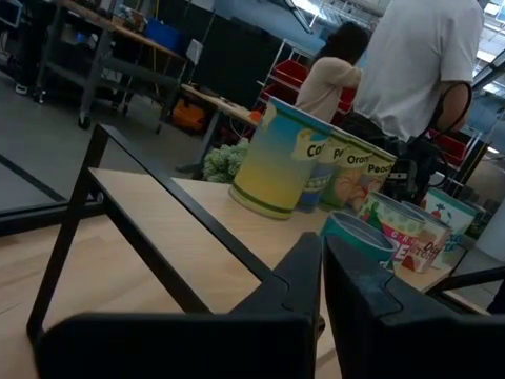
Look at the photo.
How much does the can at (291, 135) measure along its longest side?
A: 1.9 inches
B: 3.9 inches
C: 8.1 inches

B

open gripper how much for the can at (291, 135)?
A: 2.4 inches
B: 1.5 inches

A

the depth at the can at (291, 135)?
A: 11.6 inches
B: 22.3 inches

A

